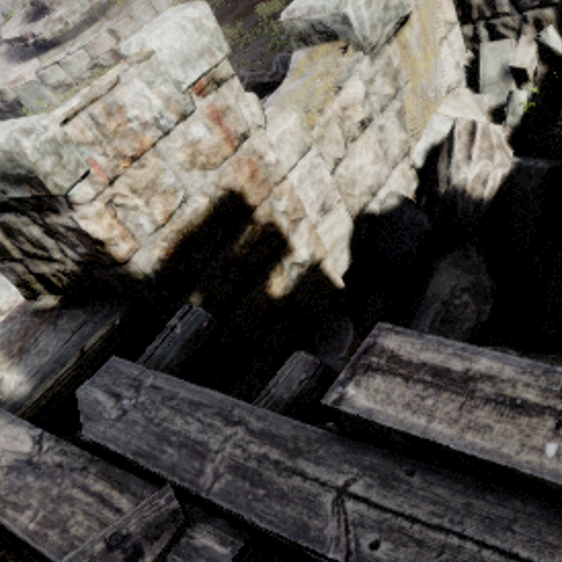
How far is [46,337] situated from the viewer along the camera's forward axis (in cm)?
373

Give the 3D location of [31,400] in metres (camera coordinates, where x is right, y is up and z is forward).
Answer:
(-1.16, -0.59, 3.28)

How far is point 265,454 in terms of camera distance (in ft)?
7.08

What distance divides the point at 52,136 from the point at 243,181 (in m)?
1.18

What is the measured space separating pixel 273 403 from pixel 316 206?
249 cm

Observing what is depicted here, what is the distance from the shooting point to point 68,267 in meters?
3.76

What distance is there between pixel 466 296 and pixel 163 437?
10.4 feet

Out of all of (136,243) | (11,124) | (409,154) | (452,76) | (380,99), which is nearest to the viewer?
(11,124)

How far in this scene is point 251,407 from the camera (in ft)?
7.79

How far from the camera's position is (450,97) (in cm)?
643

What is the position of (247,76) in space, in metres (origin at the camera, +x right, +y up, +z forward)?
(-0.36, 2.51, 8.64)

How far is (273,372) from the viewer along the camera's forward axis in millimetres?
4239

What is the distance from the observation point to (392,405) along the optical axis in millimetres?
1944

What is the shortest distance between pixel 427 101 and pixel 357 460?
4835 millimetres

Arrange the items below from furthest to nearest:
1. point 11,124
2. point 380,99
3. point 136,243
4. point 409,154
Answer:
point 409,154, point 380,99, point 136,243, point 11,124

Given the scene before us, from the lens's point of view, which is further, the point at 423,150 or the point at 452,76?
the point at 452,76

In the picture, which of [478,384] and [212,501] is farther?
[212,501]

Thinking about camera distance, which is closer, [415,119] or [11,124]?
[11,124]

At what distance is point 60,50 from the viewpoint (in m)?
15.9

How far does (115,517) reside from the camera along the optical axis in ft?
7.44

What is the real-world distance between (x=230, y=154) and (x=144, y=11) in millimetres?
12035

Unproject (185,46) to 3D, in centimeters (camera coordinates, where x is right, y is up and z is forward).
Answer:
(-46, 119, 362)

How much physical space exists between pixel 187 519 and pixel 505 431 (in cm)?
105
